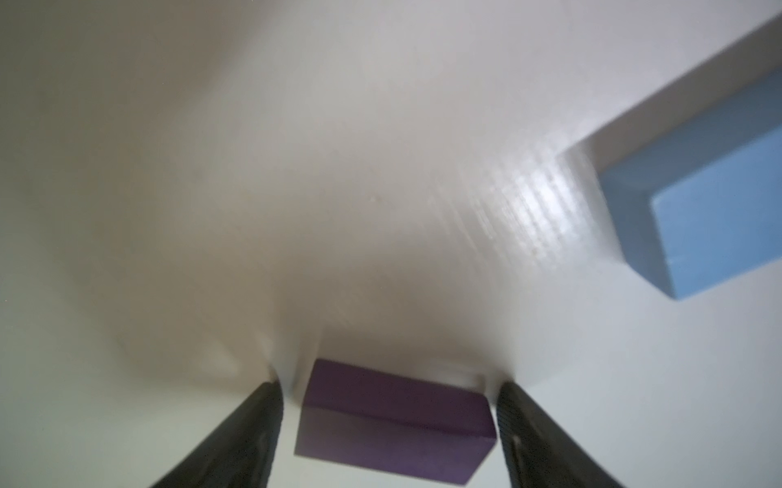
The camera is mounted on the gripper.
Prompt: Q: in the end effector's frame, how should the end effector translate to align with the light blue block near (693, 195)? In centimetres, please.
Response: 5.3cm right, then 7.3cm up

Prompt: Depth of the light blue block near (693, 195) from the viewer? In centimetres, please.
Response: Approx. 4.8cm

Prompt: Where is the purple block near (378, 421) left-right relative to the gripper fingers, and how far? In centimetres, please.
Response: 0.3cm left

